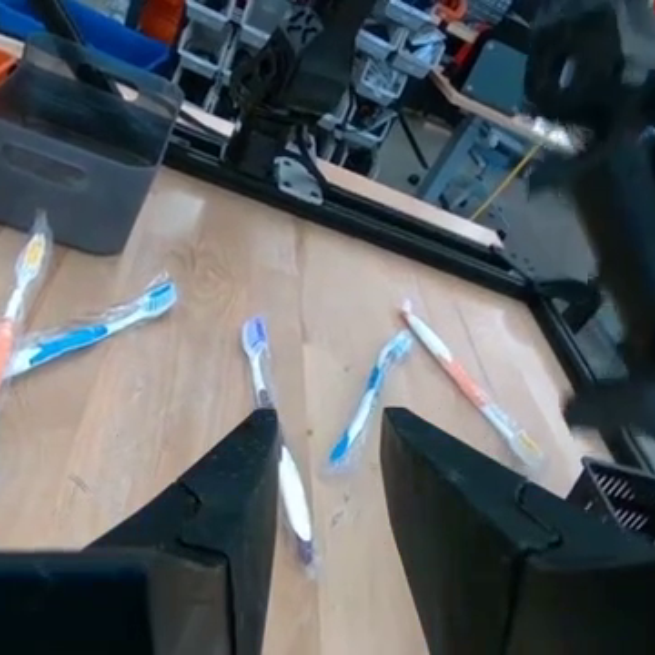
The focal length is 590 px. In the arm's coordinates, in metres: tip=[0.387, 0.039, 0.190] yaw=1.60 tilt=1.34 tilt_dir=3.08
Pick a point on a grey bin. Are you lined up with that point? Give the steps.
Grey bin: pixel (68, 175)
Where the gripper would land if lowered straight down: below the picture
Gap right in the picture ≈ -0.117 m
Gap up in the picture ≈ 0.305 m
Picture right, in the arm's axes = (cos(yaw), sin(yaw)) = (cos(1.60), sin(1.60)) = (-0.029, 1.000)
Picture up, in the arm's axes = (-sin(yaw), cos(yaw)) = (-1.000, -0.029)
Move = gap right × picture right + gap up × picture up = -0.117 × (-0.029, 1.000) + 0.305 × (-1.000, -0.029) = (-0.302, -0.126) m
New position = tip + move = (0.387, 0.039) + (-0.302, -0.126) = (0.085, -0.087) m
Length of the move = √((-0.302)² + (-0.126)²) = 0.327 m
Lined up (within 0.02 m)? 0.327 ≥ 0.02, so no
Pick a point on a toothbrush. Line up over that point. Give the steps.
Toothbrush: pixel (512, 433)
Where the gripper would land if lowered straight down: below the picture
Gap right in the picture ≈ 0.269 m
Gap up in the picture ≈ 0.268 m
Picture right, in the arm's axes = (cos(yaw), sin(yaw)) = (cos(1.60), sin(1.60)) = (-0.029, 1.000)
Picture up, in the arm's axes = (-sin(yaw), cos(yaw)) = (-1.000, -0.029)
Move = gap right × picture right + gap up × picture up = 0.269 × (-0.029, 1.000) + 0.268 × (-1.000, -0.029) = (-0.276, 0.261) m
New position = tip + move = (0.387, 0.039) + (-0.276, 0.261) = (0.111, 0.300) m
Length of the move = √((-0.276)² + 0.261²) = 0.380 m
Already lined up (within 0.02 m)? 0.380 ≥ 0.02, so no
